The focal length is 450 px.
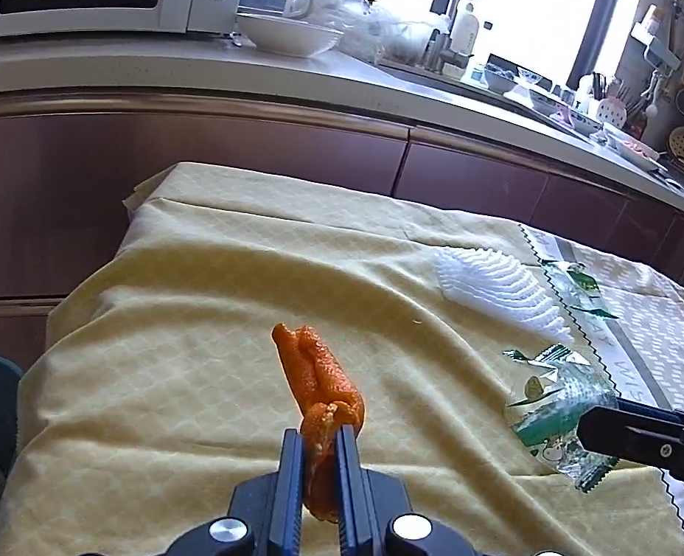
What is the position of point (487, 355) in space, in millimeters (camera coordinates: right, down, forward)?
(97, 49, 289)

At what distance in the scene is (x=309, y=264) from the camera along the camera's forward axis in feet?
0.93

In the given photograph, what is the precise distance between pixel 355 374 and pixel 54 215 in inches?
20.27

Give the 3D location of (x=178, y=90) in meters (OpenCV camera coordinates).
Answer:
(-0.200, -0.240, 0.511)

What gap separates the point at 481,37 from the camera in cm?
118.0

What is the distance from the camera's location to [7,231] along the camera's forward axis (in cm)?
51.1

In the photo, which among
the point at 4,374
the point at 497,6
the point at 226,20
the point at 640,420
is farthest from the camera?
the point at 497,6

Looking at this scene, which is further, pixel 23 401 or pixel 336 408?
pixel 23 401

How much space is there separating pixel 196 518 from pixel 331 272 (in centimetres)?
17.1

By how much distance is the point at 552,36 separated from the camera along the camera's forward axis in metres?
1.41

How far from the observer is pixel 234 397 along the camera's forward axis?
0.20 m

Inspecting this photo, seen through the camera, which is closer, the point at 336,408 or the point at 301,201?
the point at 336,408

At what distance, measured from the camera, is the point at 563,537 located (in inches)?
6.88

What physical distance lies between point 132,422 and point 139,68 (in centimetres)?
45.9

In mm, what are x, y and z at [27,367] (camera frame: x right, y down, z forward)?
(-541, 142, 638)

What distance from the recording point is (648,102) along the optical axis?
4.749 ft

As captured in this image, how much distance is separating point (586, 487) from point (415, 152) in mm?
600

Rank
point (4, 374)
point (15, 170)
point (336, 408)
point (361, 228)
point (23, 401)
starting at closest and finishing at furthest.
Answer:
point (336, 408) → point (23, 401) → point (4, 374) → point (361, 228) → point (15, 170)

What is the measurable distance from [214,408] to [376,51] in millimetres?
1026

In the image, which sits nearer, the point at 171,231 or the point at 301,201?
the point at 171,231

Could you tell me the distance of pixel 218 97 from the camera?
0.54m

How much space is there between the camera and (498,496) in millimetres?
191

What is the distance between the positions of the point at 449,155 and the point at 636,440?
2.057 feet
